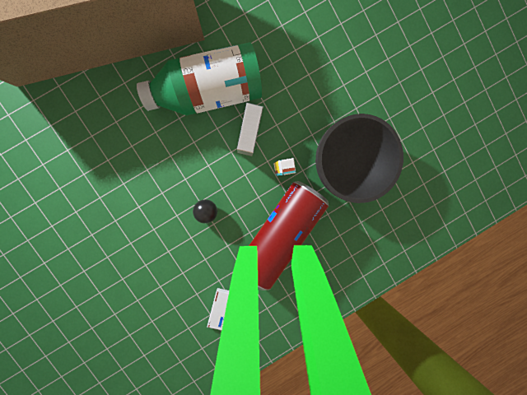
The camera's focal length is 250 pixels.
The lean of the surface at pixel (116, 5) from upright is 0°.
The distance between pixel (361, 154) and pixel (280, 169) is 12.8 cm.
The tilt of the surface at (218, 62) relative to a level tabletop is 13°.
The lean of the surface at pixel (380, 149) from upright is 34°.
